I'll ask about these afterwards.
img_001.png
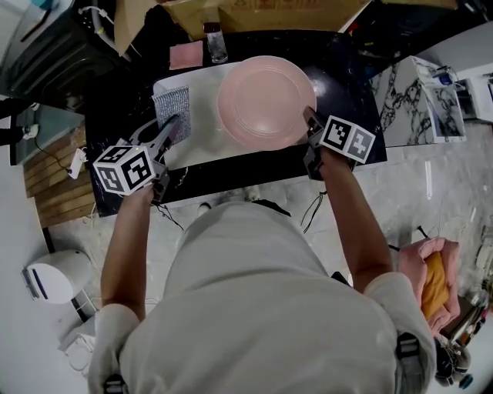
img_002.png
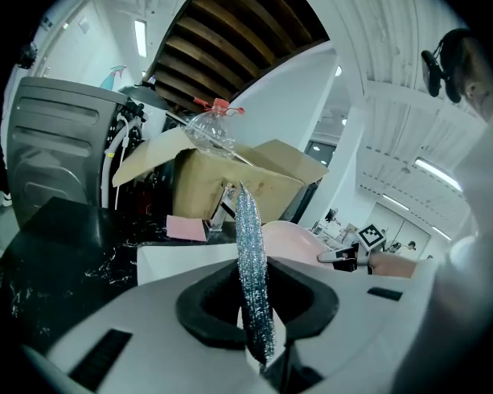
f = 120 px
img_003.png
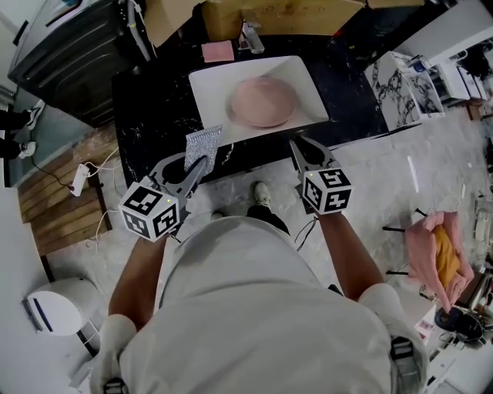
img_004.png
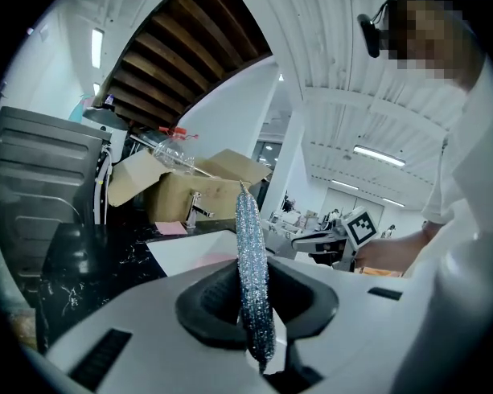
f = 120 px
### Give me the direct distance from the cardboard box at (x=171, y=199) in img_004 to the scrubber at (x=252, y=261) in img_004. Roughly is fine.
about 0.51 m

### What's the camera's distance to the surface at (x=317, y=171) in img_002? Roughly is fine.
about 0.68 m

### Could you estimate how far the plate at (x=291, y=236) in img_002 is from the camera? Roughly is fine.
about 0.35 m

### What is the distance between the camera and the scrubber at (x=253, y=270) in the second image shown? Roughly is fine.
about 0.08 m

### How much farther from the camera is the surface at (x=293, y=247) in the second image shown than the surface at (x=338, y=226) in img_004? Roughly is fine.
0.09 m

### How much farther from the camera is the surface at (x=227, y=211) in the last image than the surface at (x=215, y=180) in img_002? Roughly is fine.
0.43 m

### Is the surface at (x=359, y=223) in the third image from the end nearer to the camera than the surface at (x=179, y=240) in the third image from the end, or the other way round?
the surface at (x=179, y=240) in the third image from the end

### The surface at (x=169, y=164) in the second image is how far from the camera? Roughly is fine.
about 1.13 m

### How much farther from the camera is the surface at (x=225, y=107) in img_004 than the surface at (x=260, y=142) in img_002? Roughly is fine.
0.19 m

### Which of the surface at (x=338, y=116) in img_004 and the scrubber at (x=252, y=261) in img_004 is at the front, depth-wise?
the scrubber at (x=252, y=261) in img_004

